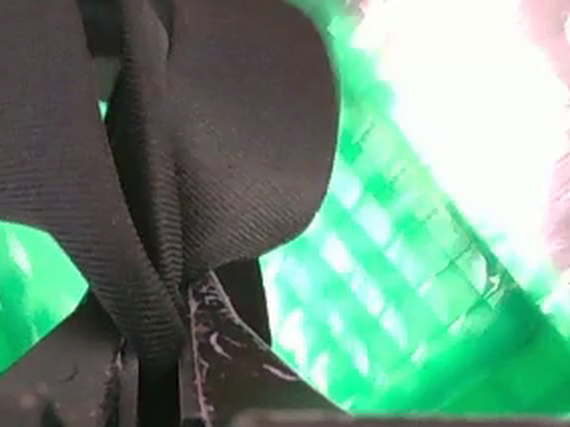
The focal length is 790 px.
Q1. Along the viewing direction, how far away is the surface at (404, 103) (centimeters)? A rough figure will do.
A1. I'd say 39cm.

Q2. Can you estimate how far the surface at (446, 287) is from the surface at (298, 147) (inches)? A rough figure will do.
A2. About 12in apart.

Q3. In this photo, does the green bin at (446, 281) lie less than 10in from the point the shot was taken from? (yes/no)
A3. no

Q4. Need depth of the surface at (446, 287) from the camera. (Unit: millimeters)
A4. It's roughly 416mm from the lens.

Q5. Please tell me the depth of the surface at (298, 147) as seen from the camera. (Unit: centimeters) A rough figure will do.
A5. Close to 12cm.

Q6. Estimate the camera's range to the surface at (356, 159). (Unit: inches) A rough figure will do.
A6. Roughly 15in from the viewpoint.

